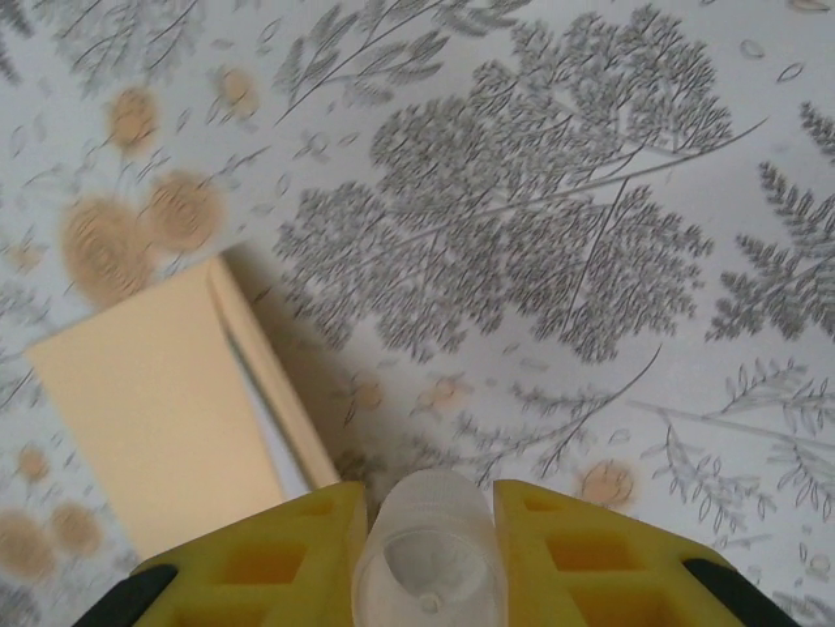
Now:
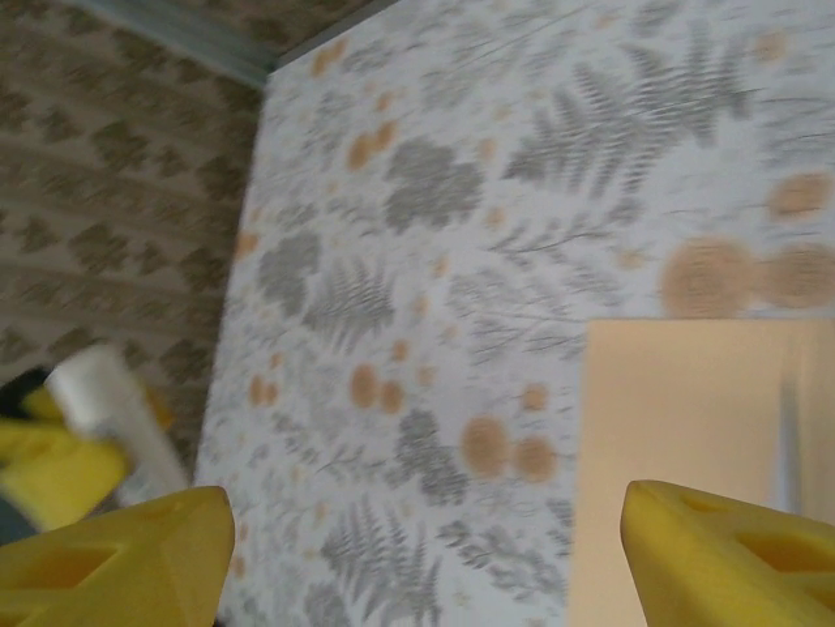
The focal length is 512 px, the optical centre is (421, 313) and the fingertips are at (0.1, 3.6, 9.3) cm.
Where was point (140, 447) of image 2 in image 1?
out of view
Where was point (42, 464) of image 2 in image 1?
out of view
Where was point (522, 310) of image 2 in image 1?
out of view
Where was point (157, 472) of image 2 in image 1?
out of view
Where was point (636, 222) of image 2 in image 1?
[3, 208]
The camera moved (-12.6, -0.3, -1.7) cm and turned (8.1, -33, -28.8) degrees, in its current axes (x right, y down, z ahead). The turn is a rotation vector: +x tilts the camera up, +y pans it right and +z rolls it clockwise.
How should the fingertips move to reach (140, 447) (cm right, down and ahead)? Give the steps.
In image 1: out of view, so can't triangulate
Estimated depth ~ 20.2 cm
Right of the camera ~ -11.2 cm
Down from the camera ~ 5.4 cm
From the fingertips = (right, down, depth) - fingertips = (-11.2, 5.4, 20.2) - (0.1, 3.6, 9.3) = (-11.3, 1.8, 10.9) cm
Would the fingertips close on that exact spot? no
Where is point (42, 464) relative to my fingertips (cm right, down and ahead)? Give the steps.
In image 1: out of view, so can't triangulate
Estimated depth ~ 18.3 cm
Right of the camera ~ -13.8 cm
Down from the camera ~ 5.5 cm
From the fingertips = (right, down, depth) - fingertips = (-13.8, 5.5, 18.3) - (0.1, 3.6, 9.3) = (-13.9, 1.9, 9.0) cm
Would the fingertips close on that exact spot? no
